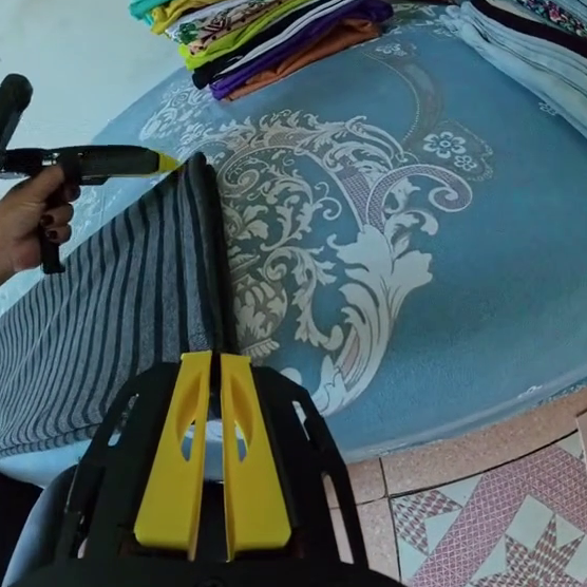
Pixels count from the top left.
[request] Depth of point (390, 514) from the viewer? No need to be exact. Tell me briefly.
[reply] Along the camera's viewing axis, point (390, 514) is 64 cm out.
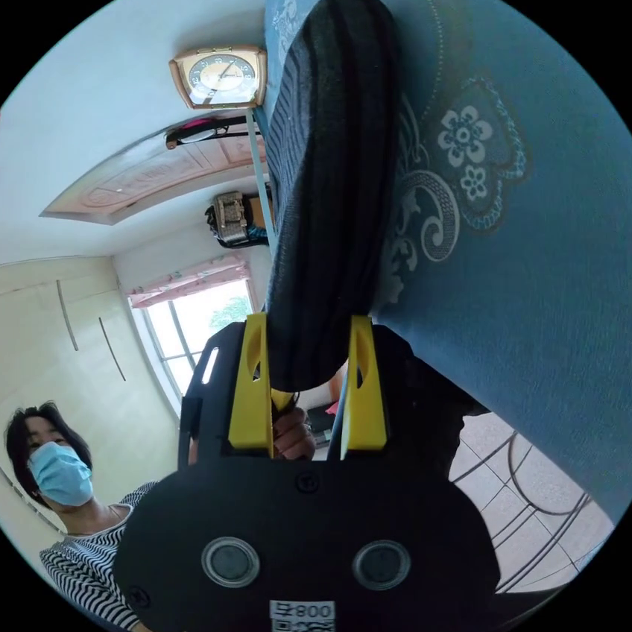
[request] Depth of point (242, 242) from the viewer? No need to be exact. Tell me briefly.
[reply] Along the camera's viewing axis, point (242, 242) is 252 cm out.
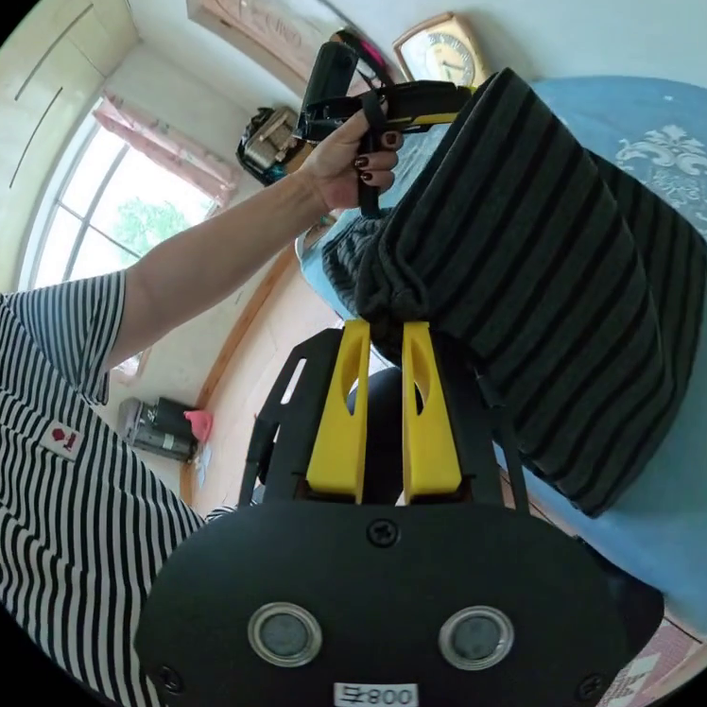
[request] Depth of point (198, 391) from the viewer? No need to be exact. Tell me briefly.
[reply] Along the camera's viewing axis, point (198, 391) is 369 cm out.
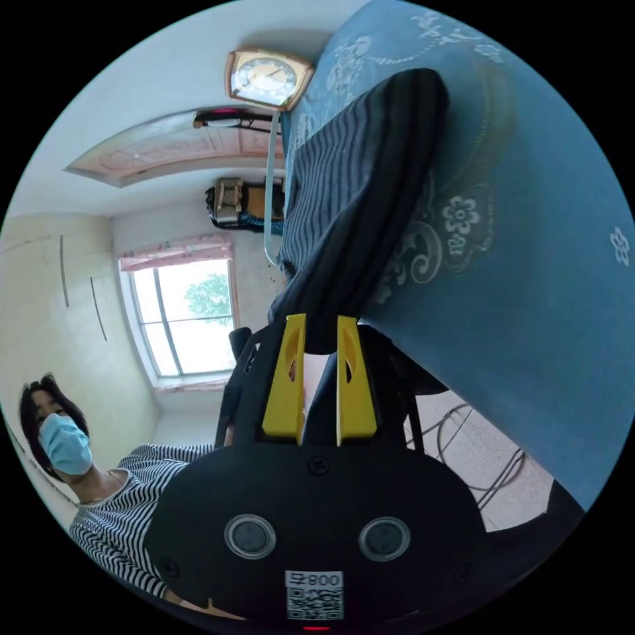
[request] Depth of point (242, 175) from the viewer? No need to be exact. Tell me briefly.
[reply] Along the camera's viewing axis, point (242, 175) is 176 cm out.
